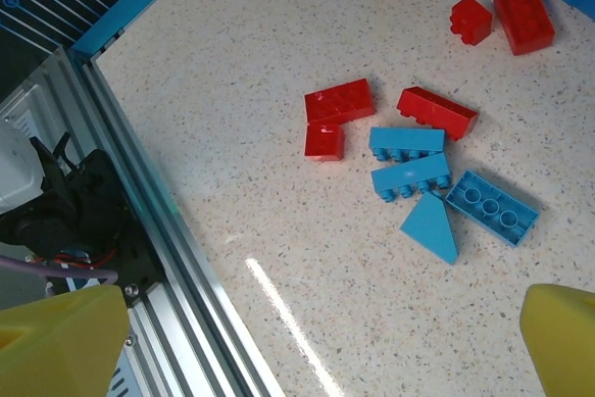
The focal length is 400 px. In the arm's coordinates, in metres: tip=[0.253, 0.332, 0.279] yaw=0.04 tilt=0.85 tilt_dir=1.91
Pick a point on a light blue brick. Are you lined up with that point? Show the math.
Light blue brick: pixel (491, 207)
Going straight down, the gripper lands at: (425, 298)
Offset right in the picture ≈ 0.060 m
Offset up in the picture ≈ 0.069 m
Picture right, in the arm's axes = (cos(yaw), sin(yaw)) = (cos(0.04), sin(0.04)) = (0.999, 0.040)
Picture up, in the arm's axes = (-sin(yaw), cos(yaw)) = (-0.040, 0.999)
Move = offset right × picture right + offset up × picture up = 0.060 × (0.999, 0.040) + 0.069 × (-0.040, 0.999) = (0.057, 0.071) m
New position = tip + move = (0.253, 0.332) + (0.057, 0.071) = (0.310, 0.403) m
Length of the move = √(0.057² + 0.071²) = 0.091 m
Lined up (within 0.02 m)? 0.091 ≥ 0.02, so no
